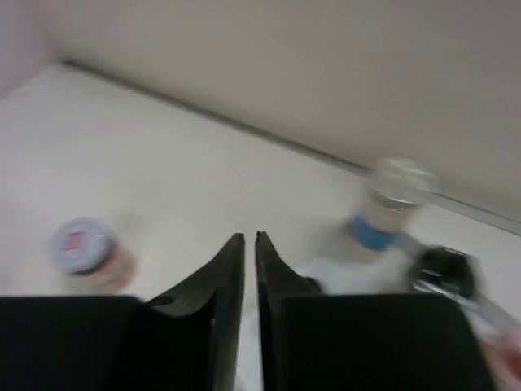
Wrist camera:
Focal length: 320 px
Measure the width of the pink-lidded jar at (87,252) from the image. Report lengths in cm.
About 6.3 cm
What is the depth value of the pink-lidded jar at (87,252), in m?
About 0.338 m
